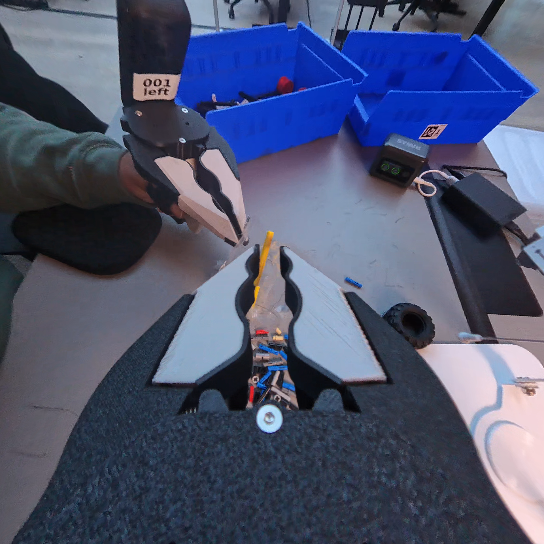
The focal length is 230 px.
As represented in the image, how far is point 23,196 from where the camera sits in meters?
0.290

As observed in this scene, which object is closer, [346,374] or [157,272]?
[346,374]

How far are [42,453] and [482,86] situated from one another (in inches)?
35.05

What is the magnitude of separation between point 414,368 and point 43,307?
380mm

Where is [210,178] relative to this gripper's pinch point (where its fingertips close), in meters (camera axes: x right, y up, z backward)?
(-0.058, 0.074, -0.063)

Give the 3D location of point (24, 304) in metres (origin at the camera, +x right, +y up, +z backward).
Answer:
(-0.298, -0.039, -0.275)

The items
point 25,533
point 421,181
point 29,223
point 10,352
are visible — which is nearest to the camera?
point 25,533

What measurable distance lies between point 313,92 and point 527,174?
3.174 ft

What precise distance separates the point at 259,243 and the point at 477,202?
35.8cm

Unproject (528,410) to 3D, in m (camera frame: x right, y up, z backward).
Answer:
(0.287, -0.155, -0.255)

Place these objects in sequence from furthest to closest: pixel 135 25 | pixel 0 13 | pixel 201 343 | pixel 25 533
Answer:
1. pixel 0 13
2. pixel 135 25
3. pixel 201 343
4. pixel 25 533

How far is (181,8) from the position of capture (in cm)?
15.5

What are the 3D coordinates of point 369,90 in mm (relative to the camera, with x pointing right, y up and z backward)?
(229, 427, -538)

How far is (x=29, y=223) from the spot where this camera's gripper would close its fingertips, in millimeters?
360

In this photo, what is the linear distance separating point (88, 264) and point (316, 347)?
0.328 meters

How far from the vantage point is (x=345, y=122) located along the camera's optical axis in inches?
18.94

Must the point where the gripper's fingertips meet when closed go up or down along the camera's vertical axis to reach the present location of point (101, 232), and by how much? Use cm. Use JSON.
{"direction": "up", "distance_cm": 3.9}

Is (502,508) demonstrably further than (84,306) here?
No

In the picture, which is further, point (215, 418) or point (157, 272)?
point (157, 272)

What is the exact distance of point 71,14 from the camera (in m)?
2.094

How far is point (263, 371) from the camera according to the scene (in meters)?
0.258

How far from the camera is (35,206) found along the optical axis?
30.6cm

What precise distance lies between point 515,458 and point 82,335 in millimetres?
482

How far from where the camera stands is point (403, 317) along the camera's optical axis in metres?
0.295

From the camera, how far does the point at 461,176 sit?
16.13 inches

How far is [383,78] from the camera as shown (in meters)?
0.518

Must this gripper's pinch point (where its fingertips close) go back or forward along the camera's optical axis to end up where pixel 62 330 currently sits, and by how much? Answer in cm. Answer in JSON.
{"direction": "forward", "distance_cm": 11.3}
